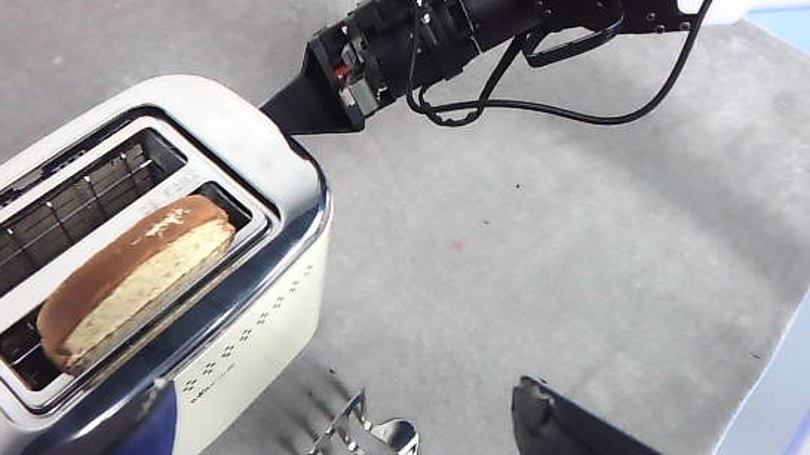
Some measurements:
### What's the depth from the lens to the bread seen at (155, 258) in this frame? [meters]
Looks like 0.298 m.

